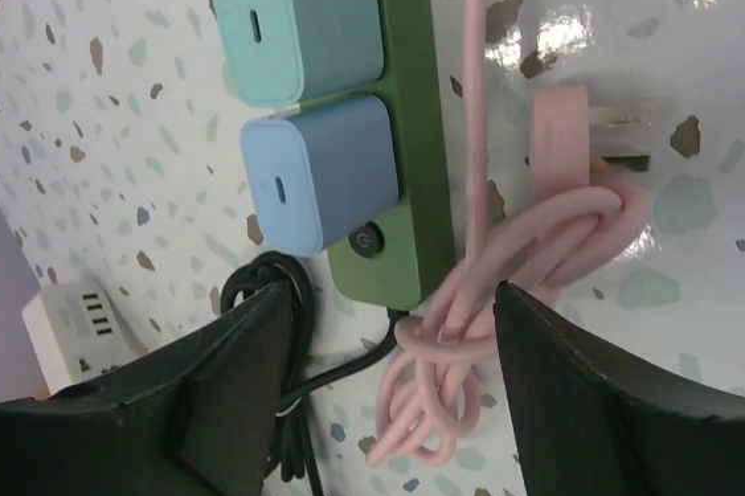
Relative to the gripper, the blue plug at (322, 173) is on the left.
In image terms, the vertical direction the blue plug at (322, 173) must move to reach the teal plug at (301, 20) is up.
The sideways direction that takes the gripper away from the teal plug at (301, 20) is right.
